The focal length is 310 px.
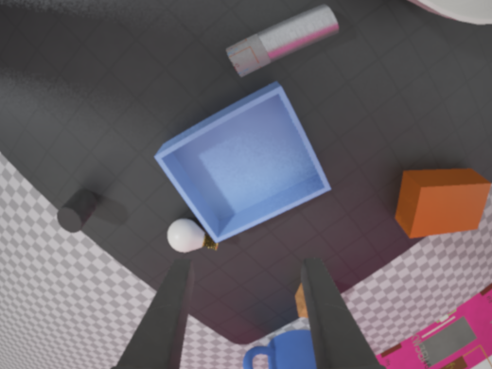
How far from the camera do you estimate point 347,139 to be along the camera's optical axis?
22.2cm

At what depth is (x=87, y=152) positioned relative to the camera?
0.223 metres

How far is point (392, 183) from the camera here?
23.8 cm

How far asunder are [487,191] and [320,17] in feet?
0.638

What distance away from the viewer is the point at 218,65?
0.199 meters

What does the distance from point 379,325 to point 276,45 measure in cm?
32.1

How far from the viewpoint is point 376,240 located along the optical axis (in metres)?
0.263

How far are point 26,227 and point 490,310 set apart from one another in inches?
27.68

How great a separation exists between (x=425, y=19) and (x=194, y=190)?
0.710ft

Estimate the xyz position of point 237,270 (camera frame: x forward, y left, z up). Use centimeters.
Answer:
(27.5, 0.8, -7.8)

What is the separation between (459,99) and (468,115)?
0.019m

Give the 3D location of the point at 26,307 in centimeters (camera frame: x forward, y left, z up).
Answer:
(30.9, 28.5, -15.6)

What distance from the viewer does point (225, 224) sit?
0.779ft

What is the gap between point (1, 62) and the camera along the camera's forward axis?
0.609 ft

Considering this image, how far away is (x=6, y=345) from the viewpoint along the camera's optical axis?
1.172 ft

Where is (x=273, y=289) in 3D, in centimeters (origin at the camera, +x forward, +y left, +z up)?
(28.5, -2.7, -10.0)

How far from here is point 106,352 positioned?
341mm
